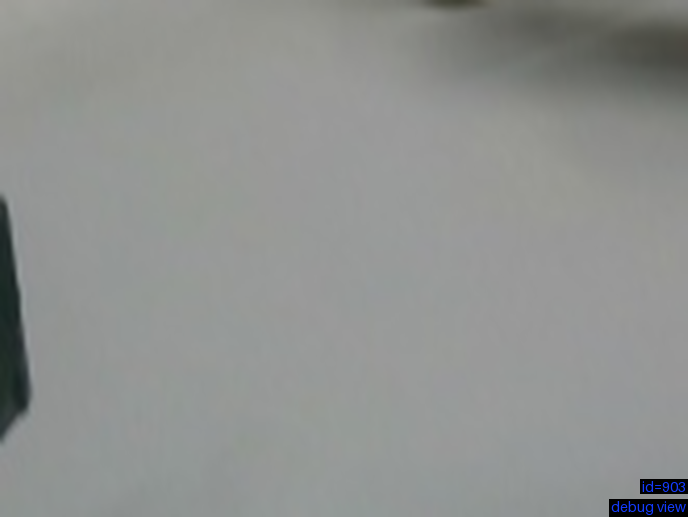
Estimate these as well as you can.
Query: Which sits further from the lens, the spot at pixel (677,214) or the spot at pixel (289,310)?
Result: spot at pixel (677,214)
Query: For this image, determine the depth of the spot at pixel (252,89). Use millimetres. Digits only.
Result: 328
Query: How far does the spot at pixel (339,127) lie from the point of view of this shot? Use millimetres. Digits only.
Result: 309
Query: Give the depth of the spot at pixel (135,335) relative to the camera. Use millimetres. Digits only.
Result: 225
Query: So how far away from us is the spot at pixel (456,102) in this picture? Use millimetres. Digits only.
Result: 327
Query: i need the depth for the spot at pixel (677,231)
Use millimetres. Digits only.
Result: 269
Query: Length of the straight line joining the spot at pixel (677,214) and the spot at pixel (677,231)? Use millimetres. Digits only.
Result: 10
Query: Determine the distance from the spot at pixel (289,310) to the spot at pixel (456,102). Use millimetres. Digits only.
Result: 128
